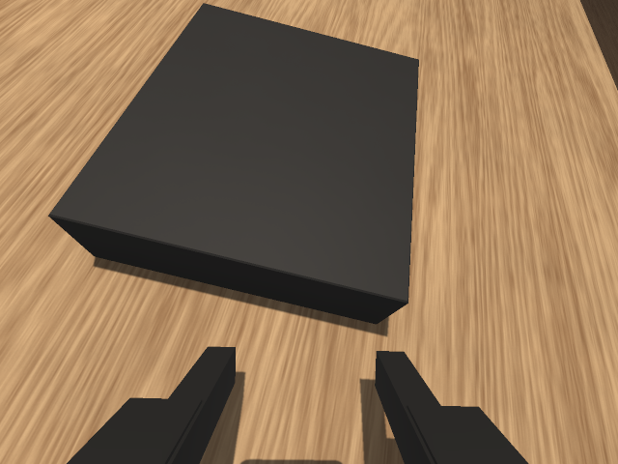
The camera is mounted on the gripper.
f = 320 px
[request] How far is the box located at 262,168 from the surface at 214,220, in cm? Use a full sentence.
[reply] The Euclidean distance from the box located at 262,168 to the surface at 214,220 measures 4 cm.
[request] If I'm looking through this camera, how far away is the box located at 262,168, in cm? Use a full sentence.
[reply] The box located at 262,168 is at a depth of 18 cm.
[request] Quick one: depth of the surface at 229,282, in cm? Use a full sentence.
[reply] The surface at 229,282 lies at roughly 18 cm from the camera.
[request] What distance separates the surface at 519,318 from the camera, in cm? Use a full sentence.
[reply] The camera is separated from the surface at 519,318 by 21 cm.
